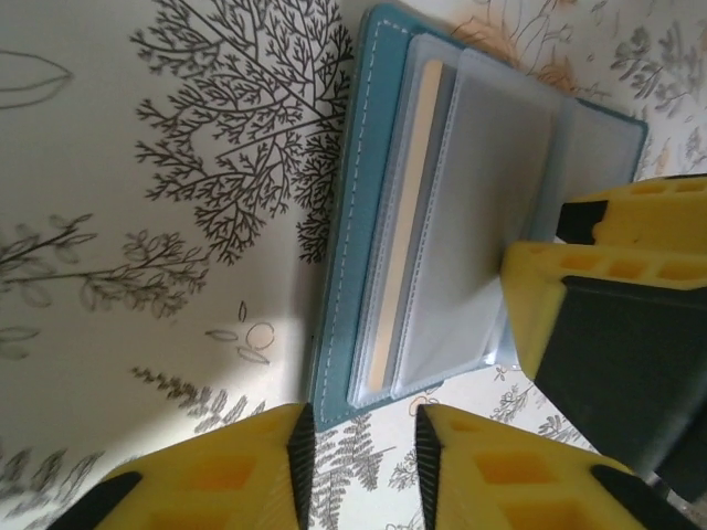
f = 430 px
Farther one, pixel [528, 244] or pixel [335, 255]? Pixel [528, 244].
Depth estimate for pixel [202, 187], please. 85 millimetres.
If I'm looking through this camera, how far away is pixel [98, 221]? 76 millimetres.
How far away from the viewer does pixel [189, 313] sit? 91 millimetres.
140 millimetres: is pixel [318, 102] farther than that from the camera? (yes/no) No.
